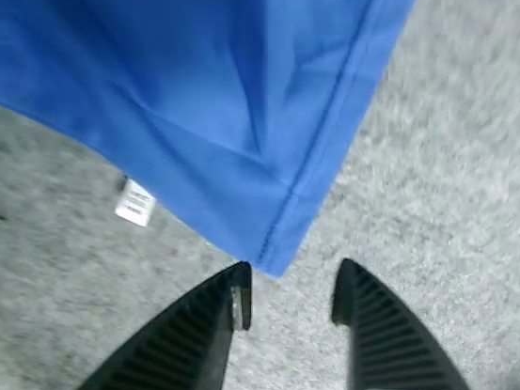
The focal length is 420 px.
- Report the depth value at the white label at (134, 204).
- about 0.205 m
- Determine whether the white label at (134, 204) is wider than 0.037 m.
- no
